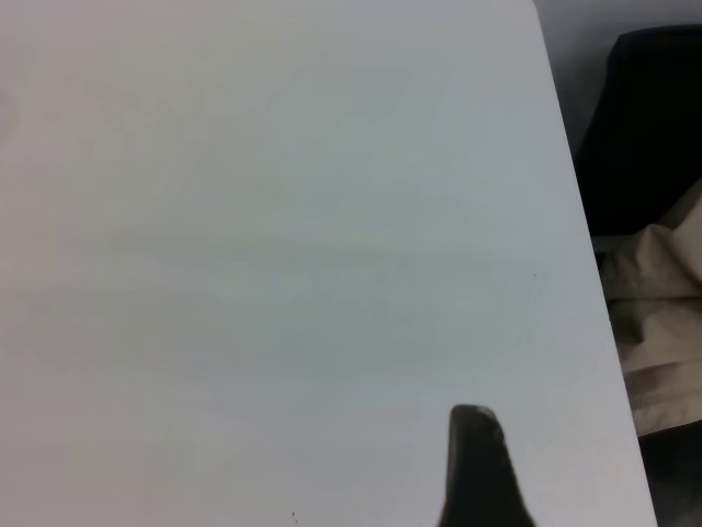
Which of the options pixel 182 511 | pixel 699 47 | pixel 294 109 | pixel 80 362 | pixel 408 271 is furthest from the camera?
pixel 699 47

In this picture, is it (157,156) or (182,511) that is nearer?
(182,511)

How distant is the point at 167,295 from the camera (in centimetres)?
47.3

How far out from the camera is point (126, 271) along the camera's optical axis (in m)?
0.478

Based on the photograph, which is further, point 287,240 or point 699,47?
point 699,47

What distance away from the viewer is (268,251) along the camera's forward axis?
0.501 m

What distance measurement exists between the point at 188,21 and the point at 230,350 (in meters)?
0.329

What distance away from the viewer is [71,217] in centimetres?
49.6

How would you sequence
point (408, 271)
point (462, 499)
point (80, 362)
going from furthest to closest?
point (408, 271)
point (80, 362)
point (462, 499)

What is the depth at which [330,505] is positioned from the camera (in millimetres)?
414

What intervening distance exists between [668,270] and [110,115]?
600 millimetres

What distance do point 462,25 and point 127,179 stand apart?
35.6 cm

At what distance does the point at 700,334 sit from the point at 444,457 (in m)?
0.423

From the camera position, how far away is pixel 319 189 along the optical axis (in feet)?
1.760

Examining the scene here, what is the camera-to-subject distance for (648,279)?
0.752 m

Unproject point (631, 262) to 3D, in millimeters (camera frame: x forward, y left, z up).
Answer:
(774, -329, 7)

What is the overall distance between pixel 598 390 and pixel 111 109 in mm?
437

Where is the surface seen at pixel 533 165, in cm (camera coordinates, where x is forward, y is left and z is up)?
(57.6, -16.2, 8.9)

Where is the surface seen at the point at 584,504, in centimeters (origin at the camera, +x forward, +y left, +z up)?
(43.4, -15.4, -15.2)

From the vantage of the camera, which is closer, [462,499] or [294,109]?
[462,499]

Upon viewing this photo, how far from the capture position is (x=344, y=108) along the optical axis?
584 mm

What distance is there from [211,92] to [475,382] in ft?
1.072

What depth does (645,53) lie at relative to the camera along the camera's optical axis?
0.841 m
